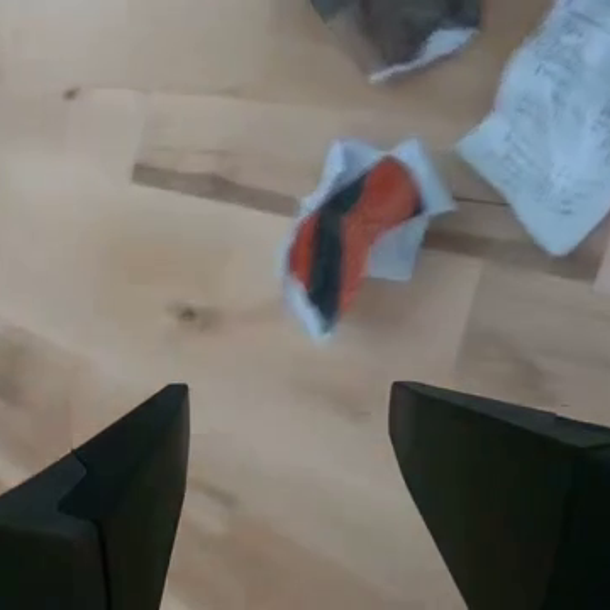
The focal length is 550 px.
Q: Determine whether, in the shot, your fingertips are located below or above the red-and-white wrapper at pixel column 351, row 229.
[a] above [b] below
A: [b]
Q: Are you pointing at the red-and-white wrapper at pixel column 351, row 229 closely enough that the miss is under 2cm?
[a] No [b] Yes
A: [a]
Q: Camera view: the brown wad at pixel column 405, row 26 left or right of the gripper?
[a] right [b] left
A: [a]
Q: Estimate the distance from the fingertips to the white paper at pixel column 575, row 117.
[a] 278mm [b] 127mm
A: [b]
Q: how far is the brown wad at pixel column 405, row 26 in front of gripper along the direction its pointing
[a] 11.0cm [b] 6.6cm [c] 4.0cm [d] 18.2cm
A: [a]
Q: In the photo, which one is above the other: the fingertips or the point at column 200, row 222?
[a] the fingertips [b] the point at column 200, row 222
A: [b]
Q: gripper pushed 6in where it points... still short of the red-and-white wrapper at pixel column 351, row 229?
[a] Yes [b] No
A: [b]
